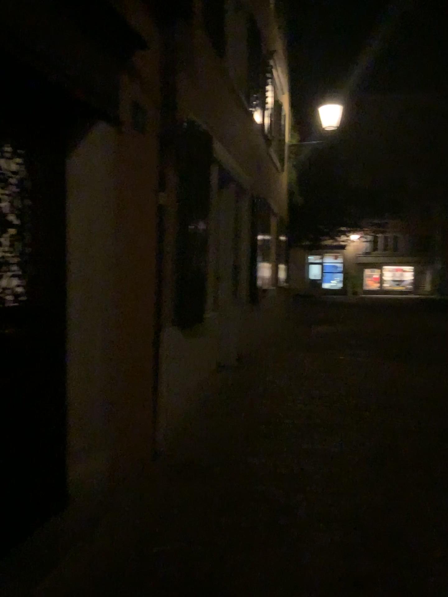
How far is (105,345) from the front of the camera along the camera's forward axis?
263 cm

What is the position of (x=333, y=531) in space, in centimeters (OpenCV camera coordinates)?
(56, 121, 251)

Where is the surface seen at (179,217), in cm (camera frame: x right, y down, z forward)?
(-30, -52, 347)

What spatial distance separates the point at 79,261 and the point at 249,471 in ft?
5.59

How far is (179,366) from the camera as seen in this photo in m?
3.72

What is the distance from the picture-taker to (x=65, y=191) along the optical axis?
249cm

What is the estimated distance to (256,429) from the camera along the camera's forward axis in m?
3.95

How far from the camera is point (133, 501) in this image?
2.71 m

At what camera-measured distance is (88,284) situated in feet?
8.48

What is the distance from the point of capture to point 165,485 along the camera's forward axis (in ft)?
9.66

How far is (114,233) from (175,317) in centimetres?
101

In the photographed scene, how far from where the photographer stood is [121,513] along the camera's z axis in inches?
102

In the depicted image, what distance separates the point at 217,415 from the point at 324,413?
3.12 feet

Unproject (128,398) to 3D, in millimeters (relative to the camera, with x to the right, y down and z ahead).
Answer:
(-530, 598, 2789)

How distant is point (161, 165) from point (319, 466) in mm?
2213

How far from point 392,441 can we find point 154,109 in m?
2.90

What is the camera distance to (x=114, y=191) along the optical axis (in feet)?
8.59
